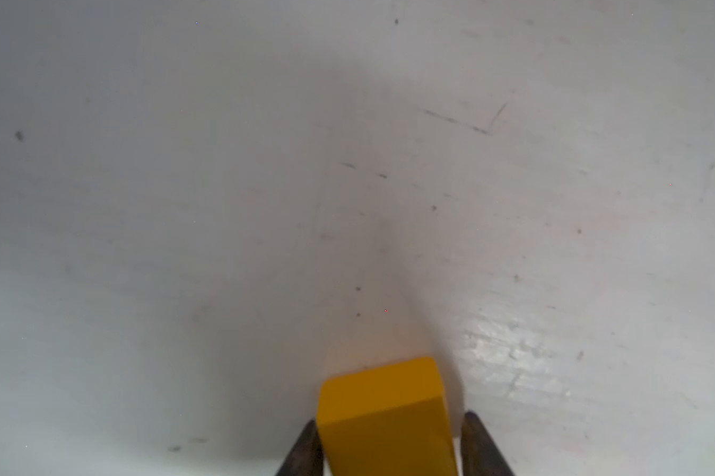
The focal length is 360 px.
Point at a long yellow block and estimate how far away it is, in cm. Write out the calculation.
Pixel: (382, 410)
Edges: (332, 473), (453, 453)
Size in the image = √((453 - 332)² + (473 - 453)²) = 123 px
Real size ≈ 2.6 cm
Distance = focal length · real size / size in the image = 360 · 2.6 / 123 = 7.6 cm
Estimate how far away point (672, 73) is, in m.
0.074
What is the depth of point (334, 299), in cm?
8.4
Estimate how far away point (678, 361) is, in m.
0.092
